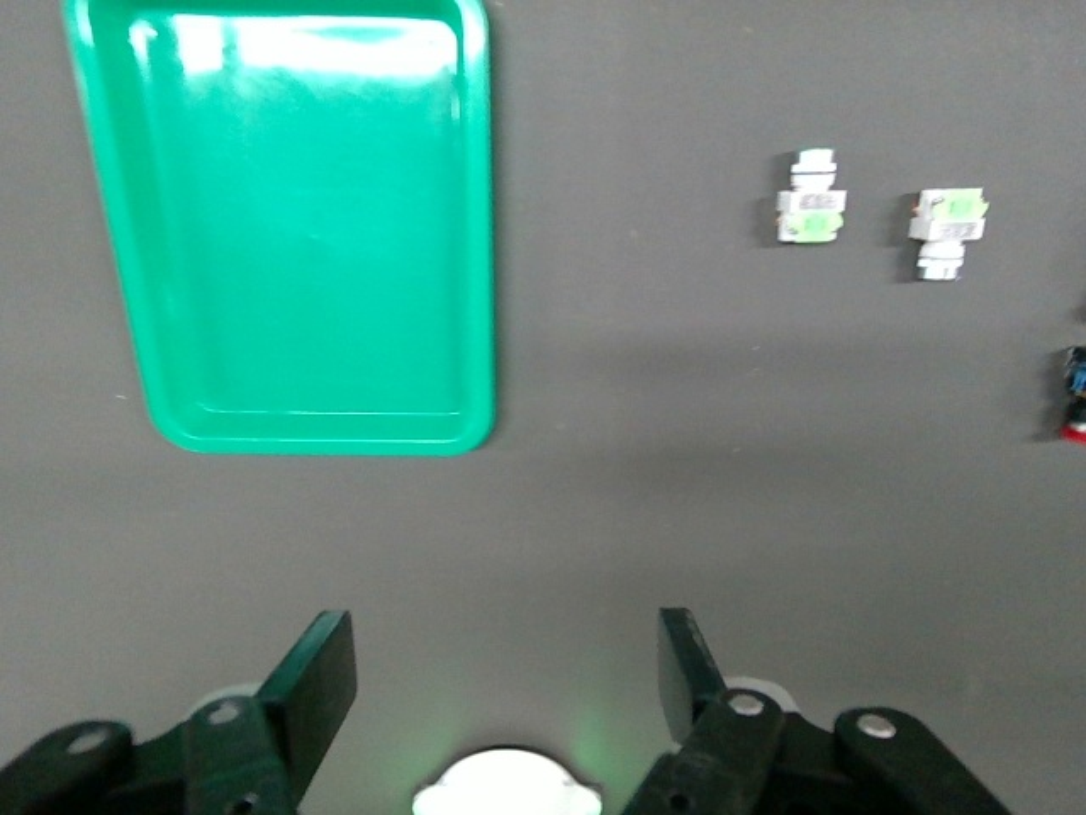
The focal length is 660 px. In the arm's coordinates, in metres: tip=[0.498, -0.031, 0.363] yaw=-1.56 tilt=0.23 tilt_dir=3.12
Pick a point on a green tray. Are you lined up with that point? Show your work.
Green tray: pixel (292, 148)
Where the gripper would land: (538, 345)
Gap right in the picture: about -0.170 m
Gap up in the picture: about 0.148 m
Picture right, in the arm's axes = (cos(yaw), sin(yaw)) = (cos(-1.56), sin(-1.56)) = (0.011, -1.000)
Picture up, in the arm's axes = (-sin(yaw), cos(yaw)) = (1.000, 0.011)
Move = gap right * picture right + gap up * picture up = -0.170 * (0.011, -1.000) + 0.148 * (1.000, 0.011) = (0.146, 0.172) m
Goal = tip + move = (0.498, -0.031) + (0.146, 0.172) = (0.644, 0.141) m
Length of the move = sqrt(0.146^2 + 0.172^2) = 0.226 m
Lined up (within 0.02 m)? 0.226 >= 0.02, so no
